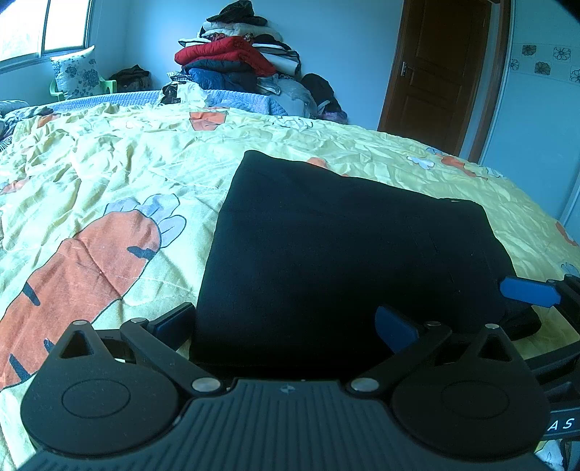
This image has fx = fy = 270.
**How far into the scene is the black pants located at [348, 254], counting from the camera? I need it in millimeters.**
170

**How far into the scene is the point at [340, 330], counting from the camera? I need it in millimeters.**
128

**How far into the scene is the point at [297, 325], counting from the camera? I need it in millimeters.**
126

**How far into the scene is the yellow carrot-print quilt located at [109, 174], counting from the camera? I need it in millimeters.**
259

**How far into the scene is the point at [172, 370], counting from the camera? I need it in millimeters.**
62

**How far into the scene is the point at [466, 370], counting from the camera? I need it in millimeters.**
55

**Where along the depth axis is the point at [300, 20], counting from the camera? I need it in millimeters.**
1659

